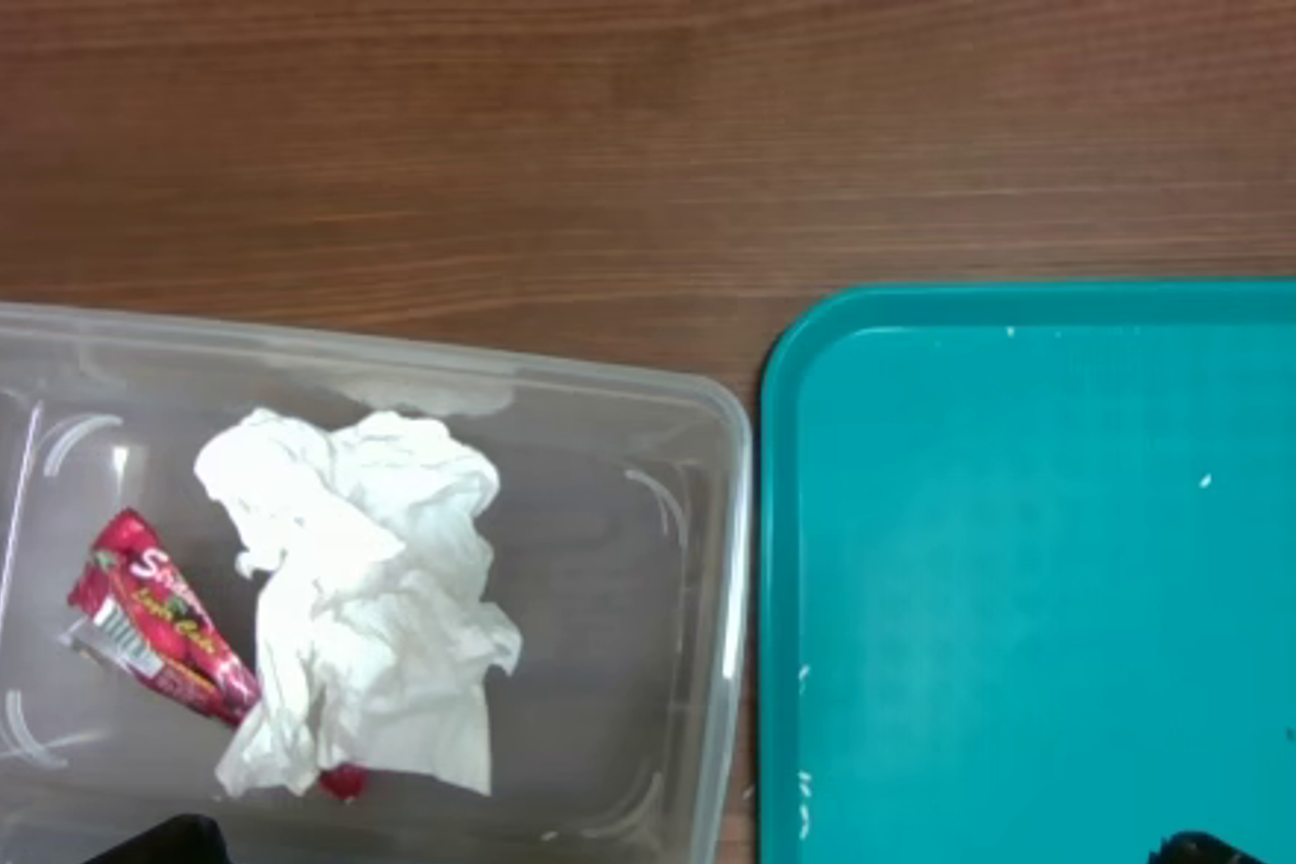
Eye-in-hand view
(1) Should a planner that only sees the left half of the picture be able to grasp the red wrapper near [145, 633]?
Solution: yes
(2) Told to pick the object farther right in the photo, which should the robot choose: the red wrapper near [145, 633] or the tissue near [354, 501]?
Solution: the tissue
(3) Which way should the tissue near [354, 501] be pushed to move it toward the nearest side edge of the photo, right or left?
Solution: left
